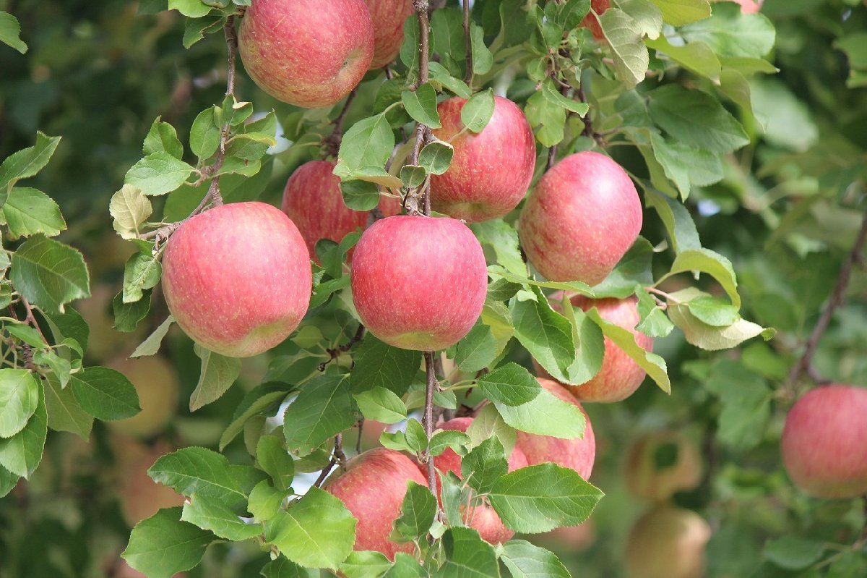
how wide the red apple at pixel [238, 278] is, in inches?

I'd put it at 3.2 in.

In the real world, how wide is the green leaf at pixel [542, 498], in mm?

It measures about 38 mm.

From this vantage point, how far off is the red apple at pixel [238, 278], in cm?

Its depth is about 82.9 cm.

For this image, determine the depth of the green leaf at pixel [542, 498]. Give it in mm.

Roughly 849 mm from the viewpoint.

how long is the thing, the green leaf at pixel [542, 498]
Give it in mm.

I'd say 62 mm.

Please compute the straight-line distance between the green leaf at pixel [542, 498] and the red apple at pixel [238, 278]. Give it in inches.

approx 8.2 in

